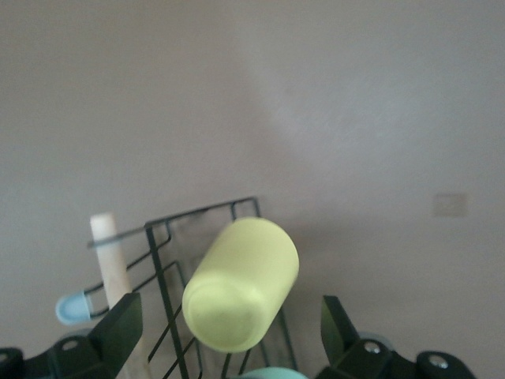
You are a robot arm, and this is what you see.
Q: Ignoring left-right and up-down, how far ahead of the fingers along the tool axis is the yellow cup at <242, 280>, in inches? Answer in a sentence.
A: That'd be 0.3 inches.
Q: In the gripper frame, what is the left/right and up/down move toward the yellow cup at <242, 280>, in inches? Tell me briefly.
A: 0.2 inches right and 0.4 inches up, then it's aligned.
